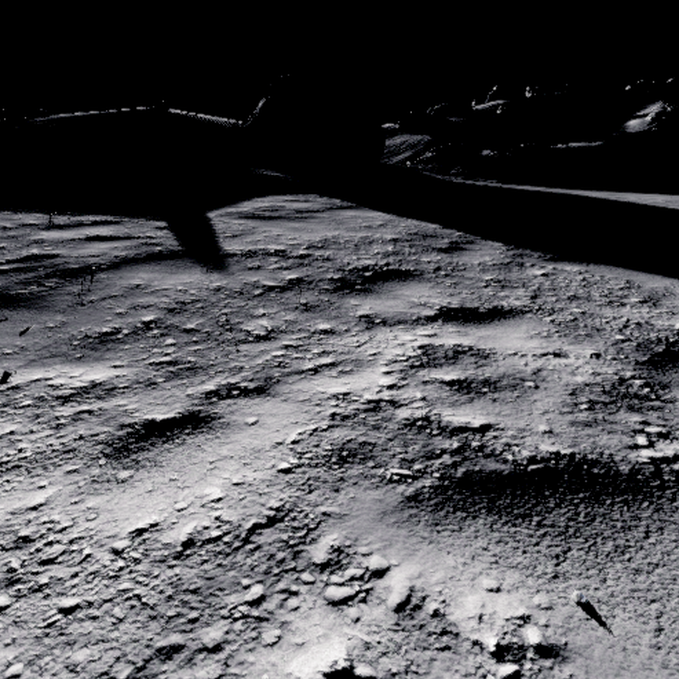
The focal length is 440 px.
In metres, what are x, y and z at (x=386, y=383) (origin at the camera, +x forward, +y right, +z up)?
(2.08, 0.21, -0.20)

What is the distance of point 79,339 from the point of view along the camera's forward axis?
8.87 ft

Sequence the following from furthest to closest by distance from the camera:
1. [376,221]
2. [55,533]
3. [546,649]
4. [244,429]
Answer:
[376,221], [244,429], [55,533], [546,649]

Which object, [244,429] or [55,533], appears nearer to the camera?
[55,533]

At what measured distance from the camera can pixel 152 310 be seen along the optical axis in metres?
3.13

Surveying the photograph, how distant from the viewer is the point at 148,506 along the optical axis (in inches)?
48.6

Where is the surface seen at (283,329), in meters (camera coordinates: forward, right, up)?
(2.92, -0.38, 0.07)

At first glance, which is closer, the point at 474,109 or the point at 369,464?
the point at 369,464

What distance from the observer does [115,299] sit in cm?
329

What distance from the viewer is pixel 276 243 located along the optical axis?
16.4 feet

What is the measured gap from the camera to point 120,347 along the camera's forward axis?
2.63 meters

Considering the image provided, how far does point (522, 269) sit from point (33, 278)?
4491 millimetres

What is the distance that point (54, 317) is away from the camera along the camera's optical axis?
297 cm

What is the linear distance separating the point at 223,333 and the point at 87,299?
51.3 inches

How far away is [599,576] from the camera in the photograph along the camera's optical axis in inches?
43.9

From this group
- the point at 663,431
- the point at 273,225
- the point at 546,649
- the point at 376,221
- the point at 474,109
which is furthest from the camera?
the point at 474,109

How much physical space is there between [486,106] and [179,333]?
7737 centimetres

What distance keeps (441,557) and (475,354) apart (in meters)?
1.54

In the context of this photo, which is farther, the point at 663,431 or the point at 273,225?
the point at 273,225

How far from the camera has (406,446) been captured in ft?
5.21

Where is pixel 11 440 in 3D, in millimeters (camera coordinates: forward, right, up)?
(1601, -1253, -383)

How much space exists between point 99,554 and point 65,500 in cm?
30

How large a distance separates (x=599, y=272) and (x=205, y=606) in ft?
14.8
